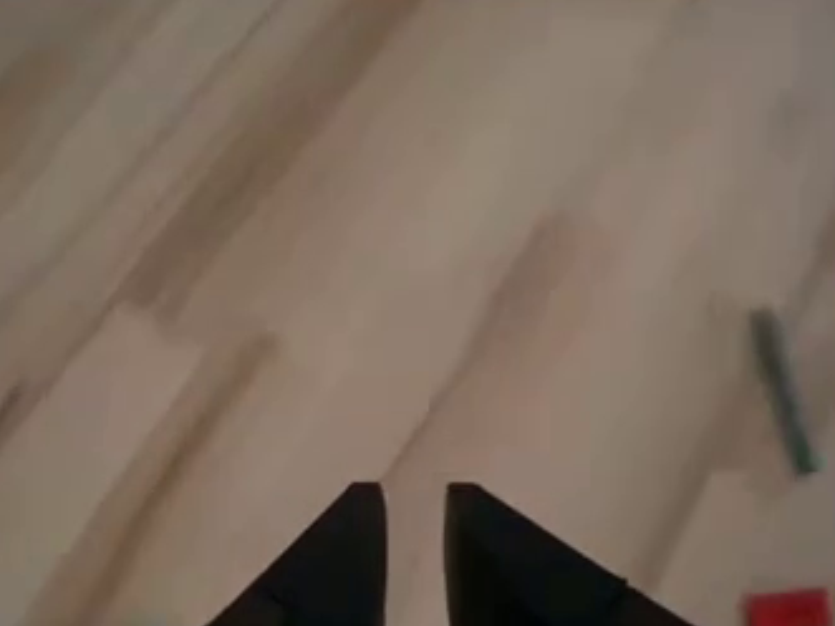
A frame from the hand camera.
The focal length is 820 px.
end effector approach offset of the red eraser near column 783, row 612: 24 centimeters.
L/R of the red eraser near column 783, row 612 w.r.t. gripper: Right.
fingers-to-red eraser near column 783, row 612 vertical offset, gripper frame: 18 centimeters down.
